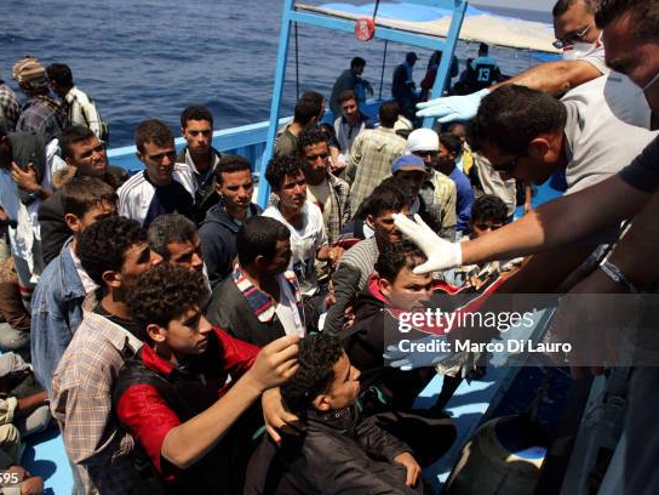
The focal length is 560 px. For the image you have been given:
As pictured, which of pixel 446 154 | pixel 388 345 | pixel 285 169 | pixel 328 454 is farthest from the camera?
pixel 446 154

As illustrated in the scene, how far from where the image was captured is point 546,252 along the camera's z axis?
2085mm

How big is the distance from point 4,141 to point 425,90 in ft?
33.3

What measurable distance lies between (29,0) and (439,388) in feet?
135

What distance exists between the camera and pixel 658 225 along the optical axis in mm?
1487

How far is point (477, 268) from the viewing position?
397 centimetres

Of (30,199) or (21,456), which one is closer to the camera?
(21,456)

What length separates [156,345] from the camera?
210 centimetres

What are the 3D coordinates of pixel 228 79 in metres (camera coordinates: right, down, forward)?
(-3.74, -6.20, 20.52)

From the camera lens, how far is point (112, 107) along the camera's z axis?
15294 mm

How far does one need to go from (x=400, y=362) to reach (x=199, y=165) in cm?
270

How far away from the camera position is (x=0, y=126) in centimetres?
387

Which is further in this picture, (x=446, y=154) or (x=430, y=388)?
(x=446, y=154)

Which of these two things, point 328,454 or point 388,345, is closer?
point 328,454

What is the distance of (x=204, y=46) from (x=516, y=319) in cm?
2627

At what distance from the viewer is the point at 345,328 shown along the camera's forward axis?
3003 millimetres

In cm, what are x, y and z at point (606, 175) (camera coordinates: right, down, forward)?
(100, -26, 203)

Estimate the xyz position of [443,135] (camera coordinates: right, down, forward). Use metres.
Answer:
(1.07, -1.05, 5.23)

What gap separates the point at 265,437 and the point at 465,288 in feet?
5.34

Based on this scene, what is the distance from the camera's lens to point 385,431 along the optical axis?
264cm

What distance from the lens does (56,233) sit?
3.30 metres

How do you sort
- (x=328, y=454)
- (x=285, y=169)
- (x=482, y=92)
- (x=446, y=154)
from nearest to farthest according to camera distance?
(x=328, y=454), (x=482, y=92), (x=285, y=169), (x=446, y=154)

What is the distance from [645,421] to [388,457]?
67.2 inches
